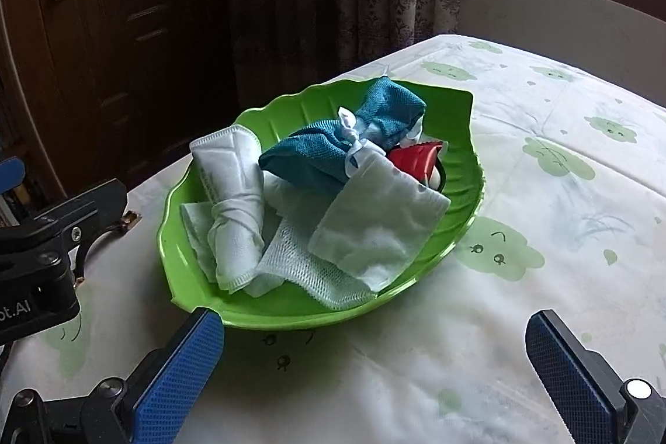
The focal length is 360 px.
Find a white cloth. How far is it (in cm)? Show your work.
Location: (383, 217)
Edges: (346, 272), (409, 176)
Apparent size = sqrt((409 - 346)^2 + (272 - 176)^2) = 115 px
Real size: about 5.5 cm
Distance = focal length * real size / apparent size = 360 * 5.5 / 115 = 17.2 cm
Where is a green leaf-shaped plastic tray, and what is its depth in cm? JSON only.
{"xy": [285, 306], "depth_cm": 16.5}
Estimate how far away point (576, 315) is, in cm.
17.3
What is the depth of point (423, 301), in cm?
18.4
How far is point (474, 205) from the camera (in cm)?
18.0
